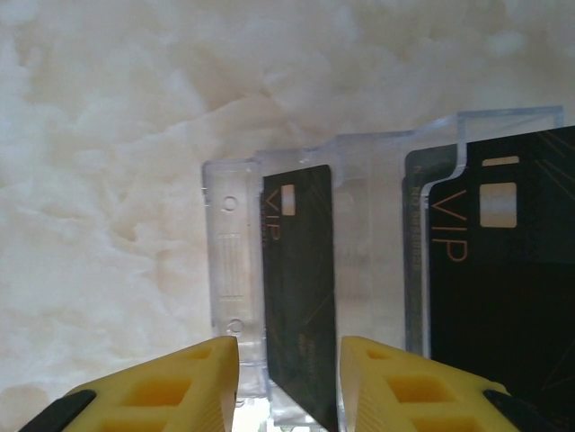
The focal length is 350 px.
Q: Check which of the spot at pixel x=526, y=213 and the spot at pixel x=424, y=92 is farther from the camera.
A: The spot at pixel x=424, y=92.
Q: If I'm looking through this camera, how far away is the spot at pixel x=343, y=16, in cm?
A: 17.2 cm.
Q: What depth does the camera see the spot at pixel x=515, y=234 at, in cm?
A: 8.1 cm.
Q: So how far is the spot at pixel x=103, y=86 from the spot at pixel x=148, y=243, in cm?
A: 8.1 cm.
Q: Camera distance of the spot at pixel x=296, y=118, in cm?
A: 17.5 cm.
